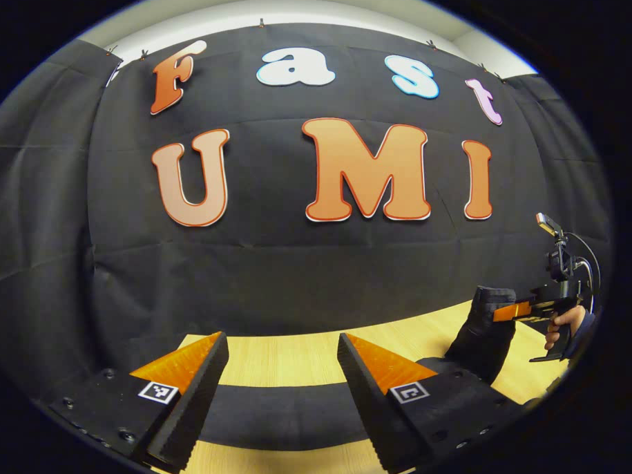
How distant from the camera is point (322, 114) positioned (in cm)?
53.3

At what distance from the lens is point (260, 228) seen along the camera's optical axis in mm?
584

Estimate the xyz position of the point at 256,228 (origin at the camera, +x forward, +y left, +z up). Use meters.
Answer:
(0.583, 0.160, 0.027)

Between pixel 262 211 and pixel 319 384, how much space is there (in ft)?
1.732

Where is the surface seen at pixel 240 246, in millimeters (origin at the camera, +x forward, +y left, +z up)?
(589, 211, -29)

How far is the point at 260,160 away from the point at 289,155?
0.077 meters

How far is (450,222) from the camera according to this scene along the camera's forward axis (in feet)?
2.109

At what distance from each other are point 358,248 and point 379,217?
0.379ft

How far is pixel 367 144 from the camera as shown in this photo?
561 millimetres

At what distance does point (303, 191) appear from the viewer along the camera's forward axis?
1.888ft

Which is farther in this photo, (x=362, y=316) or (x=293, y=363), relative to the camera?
(x=362, y=316)

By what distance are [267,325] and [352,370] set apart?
24.28 inches

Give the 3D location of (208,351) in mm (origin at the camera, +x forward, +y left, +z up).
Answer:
(110, 65, -82)

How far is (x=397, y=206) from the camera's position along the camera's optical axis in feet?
1.996

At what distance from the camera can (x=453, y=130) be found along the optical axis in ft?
1.838

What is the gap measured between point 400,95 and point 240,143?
53.1 centimetres

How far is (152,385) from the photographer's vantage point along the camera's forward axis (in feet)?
0.181

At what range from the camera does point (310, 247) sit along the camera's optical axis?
61.2 centimetres

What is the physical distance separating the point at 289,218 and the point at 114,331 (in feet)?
2.570
